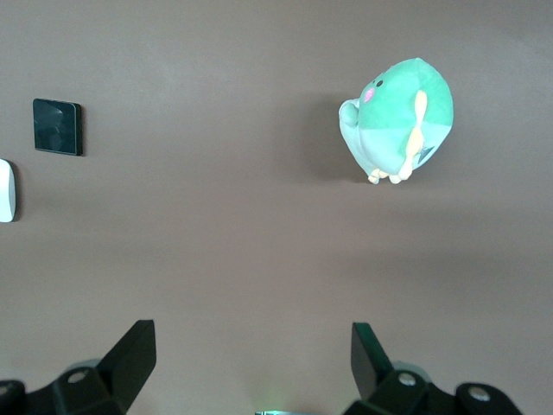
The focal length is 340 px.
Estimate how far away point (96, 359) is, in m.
0.66
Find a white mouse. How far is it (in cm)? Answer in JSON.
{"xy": [6, 173], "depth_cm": 56.6}
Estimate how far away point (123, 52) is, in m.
0.52
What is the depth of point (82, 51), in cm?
52.6
